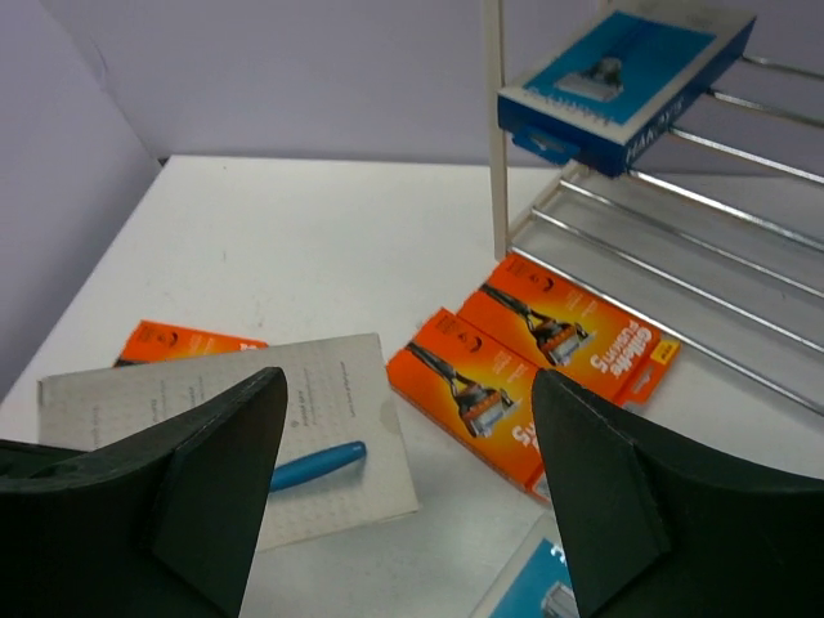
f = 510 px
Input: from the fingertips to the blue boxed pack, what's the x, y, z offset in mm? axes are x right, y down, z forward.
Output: (146, -173, 224)
